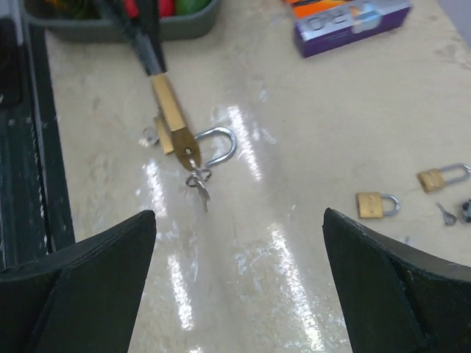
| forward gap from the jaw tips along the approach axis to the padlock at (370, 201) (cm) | 16 |
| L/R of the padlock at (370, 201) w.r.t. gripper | right |
